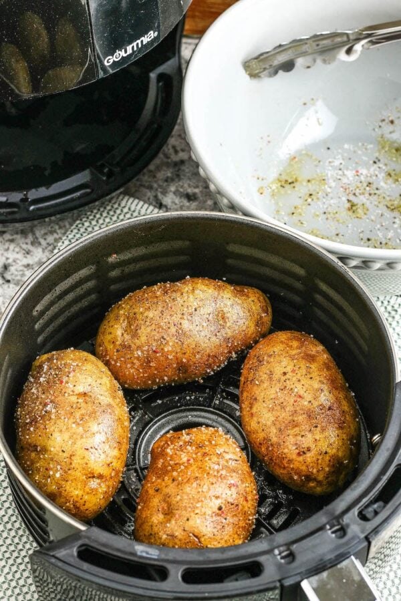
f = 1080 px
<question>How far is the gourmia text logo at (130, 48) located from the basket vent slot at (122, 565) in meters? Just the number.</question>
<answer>0.292</answer>
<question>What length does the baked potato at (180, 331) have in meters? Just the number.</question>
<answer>0.112</answer>
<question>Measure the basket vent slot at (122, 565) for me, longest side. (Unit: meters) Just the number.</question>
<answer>0.047</answer>
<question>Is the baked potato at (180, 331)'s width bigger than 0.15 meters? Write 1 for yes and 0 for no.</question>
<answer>0</answer>
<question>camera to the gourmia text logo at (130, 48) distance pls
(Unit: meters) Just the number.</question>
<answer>0.625</answer>
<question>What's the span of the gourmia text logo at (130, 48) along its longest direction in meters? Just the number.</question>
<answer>0.036</answer>
